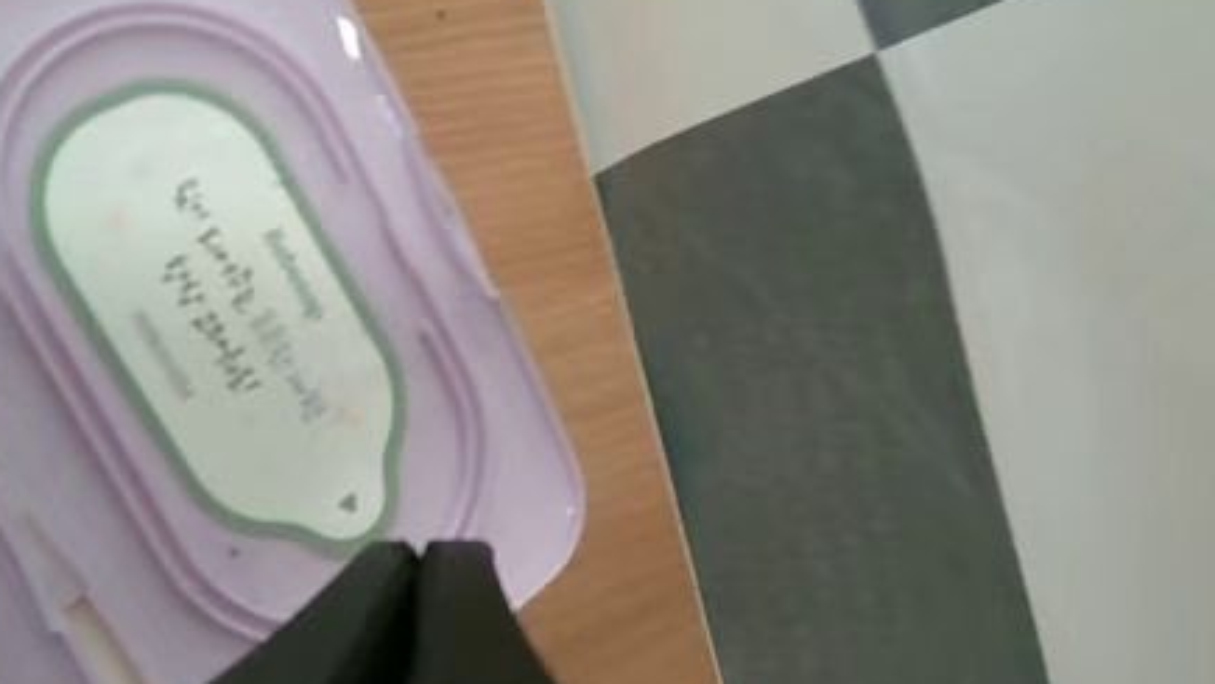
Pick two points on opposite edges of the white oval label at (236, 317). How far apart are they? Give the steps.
True span ≈ 4.7 cm
Endpoints: (128, 381), (330, 263)
Apparent span = √((330 − 128)² + (381 − 263)²) = 234 px
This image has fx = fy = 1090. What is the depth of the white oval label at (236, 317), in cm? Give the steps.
Depth = focal length × true span ÷ apparent span = 1090 × 4.7 ÷ 234 = 21.9 cm
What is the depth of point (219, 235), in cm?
21.8
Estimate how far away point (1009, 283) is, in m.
0.222
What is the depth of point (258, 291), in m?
0.219
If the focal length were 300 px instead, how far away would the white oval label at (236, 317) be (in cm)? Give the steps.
Depth = focal length × true span ÷ apparent span = 300 × 4.7 ÷ 234 = 6.0 cm
